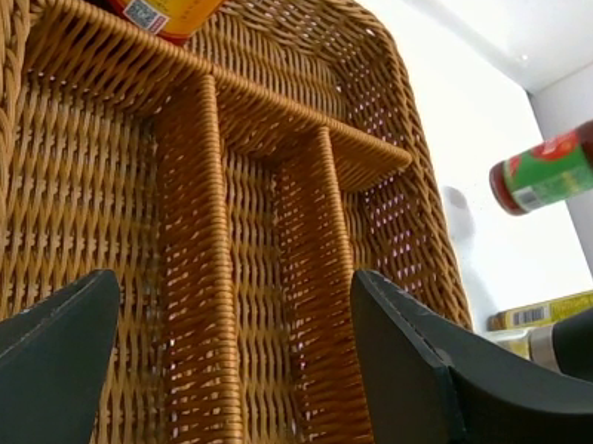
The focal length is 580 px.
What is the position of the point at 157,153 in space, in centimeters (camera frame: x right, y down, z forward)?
(-7.4, -3.7, 30.3)

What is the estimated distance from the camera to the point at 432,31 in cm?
70.2

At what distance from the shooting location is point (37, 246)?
0.242 meters

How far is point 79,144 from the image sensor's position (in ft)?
0.911

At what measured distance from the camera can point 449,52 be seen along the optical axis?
714mm

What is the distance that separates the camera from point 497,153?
2.259 feet

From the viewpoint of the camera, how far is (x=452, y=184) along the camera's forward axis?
576 mm

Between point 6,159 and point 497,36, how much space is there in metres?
0.739

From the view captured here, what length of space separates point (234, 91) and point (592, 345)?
251 mm

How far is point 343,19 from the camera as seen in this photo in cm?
43.1

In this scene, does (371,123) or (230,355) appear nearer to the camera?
(230,355)

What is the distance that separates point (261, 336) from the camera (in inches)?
12.35

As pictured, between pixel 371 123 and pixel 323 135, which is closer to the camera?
pixel 323 135

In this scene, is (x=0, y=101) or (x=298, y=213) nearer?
(x=0, y=101)

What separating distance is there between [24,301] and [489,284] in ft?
1.410

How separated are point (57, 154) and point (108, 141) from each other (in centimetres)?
3.2

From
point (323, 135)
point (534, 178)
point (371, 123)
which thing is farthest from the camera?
point (534, 178)

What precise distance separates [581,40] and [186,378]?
789mm

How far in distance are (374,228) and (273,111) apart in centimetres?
13.4

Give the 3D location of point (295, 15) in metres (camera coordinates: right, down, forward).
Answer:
(-0.001, -0.149, 0.417)

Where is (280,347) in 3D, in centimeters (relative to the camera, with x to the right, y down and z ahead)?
(-0.9, 6.9, 32.1)

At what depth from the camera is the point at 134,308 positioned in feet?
0.871

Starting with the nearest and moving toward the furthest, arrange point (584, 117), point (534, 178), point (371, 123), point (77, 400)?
1. point (77, 400)
2. point (371, 123)
3. point (534, 178)
4. point (584, 117)
